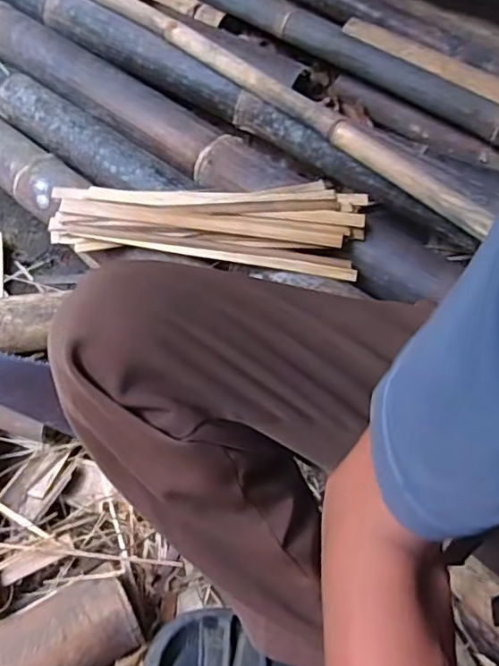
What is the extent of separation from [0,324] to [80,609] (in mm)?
358

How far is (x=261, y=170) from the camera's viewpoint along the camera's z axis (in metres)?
0.797

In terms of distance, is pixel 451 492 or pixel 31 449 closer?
pixel 451 492

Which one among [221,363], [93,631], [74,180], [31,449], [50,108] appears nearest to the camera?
[221,363]

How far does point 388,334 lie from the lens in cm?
41.5

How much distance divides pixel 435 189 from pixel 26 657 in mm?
671

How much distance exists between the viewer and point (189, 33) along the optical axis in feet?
2.883

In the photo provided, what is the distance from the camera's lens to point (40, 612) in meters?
0.549

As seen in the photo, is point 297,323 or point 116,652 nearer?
point 297,323

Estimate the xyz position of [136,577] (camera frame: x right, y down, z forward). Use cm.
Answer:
(-12.2, 26.3, 62.2)

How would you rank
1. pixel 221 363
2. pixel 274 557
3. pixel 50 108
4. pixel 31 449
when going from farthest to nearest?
pixel 50 108
pixel 31 449
pixel 274 557
pixel 221 363

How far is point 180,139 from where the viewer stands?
82.4 cm

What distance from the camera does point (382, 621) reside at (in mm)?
279

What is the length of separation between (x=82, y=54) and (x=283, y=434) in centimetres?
78.4

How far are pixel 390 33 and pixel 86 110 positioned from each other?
558 millimetres

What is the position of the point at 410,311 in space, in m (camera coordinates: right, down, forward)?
(0.123, -0.017, 0.447)

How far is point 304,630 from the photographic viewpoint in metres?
0.476

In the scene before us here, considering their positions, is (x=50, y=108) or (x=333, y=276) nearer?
(x=333, y=276)

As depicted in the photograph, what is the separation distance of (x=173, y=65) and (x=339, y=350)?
72.0 centimetres

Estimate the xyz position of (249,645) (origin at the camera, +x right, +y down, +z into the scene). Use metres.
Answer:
(0.000, 0.293, 0.546)

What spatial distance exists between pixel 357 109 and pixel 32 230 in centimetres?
62.4

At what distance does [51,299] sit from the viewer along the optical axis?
0.743 m

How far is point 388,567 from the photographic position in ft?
0.934
